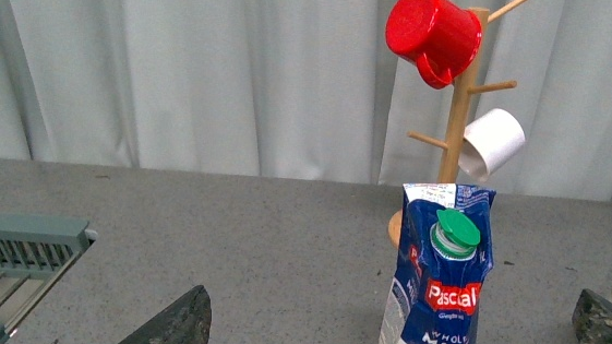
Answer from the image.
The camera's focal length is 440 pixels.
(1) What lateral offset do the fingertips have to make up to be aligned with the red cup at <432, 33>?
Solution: Something like 6.6 centimetres to the right.
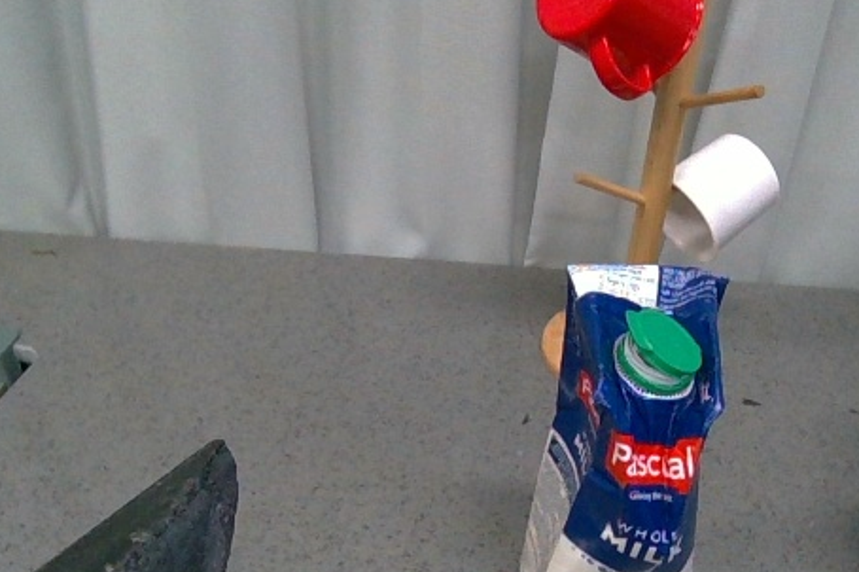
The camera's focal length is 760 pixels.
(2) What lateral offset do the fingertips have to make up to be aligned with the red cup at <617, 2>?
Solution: Something like 6.4 centimetres to the right.
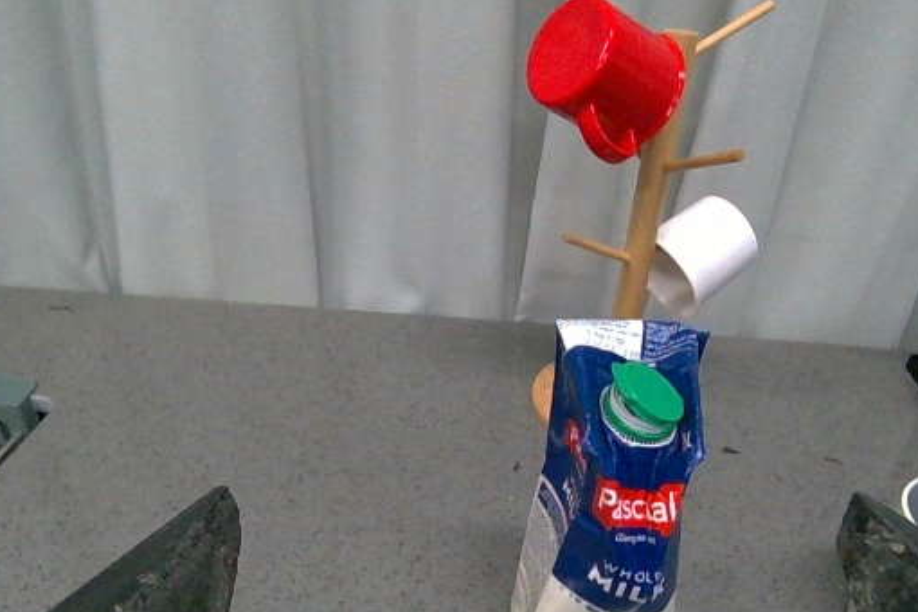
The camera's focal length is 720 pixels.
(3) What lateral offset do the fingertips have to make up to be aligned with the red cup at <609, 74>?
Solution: Something like 6.9 centimetres to the right.
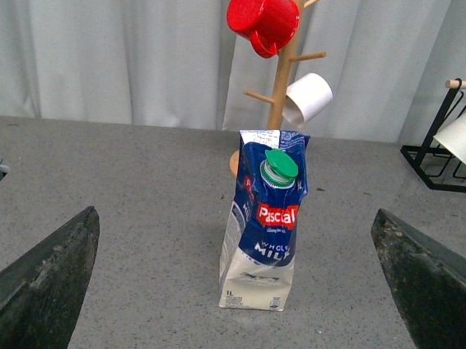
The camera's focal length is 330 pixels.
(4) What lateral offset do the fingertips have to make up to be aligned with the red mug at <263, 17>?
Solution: Something like 6.5 centimetres to the right.
